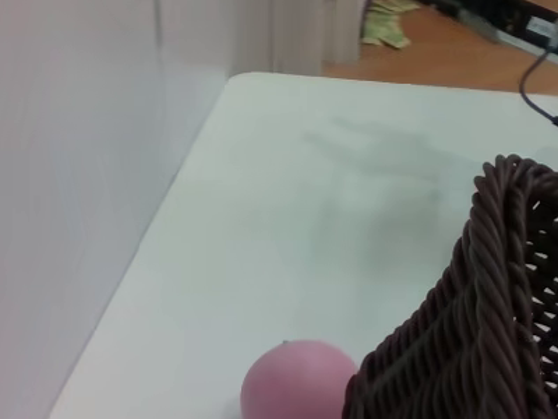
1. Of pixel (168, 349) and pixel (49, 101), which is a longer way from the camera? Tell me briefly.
Between pixel (168, 349) and pixel (49, 101), the one lying at greater depth is pixel (168, 349).
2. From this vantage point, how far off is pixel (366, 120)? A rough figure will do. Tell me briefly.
The camera is separated from pixel (366, 120) by 76 centimeters.
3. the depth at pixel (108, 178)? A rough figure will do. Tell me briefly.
Pixel (108, 178) has a depth from the camera of 54 centimeters.
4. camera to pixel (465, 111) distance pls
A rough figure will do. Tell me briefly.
Pixel (465, 111) lies at roughly 78 centimeters from the camera.
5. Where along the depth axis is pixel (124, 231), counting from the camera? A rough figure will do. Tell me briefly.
The camera is separated from pixel (124, 231) by 58 centimeters.
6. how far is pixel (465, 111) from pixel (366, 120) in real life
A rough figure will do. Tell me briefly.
The estimated distance from pixel (465, 111) to pixel (366, 120) is 9 centimeters.
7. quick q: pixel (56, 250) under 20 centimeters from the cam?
Nope
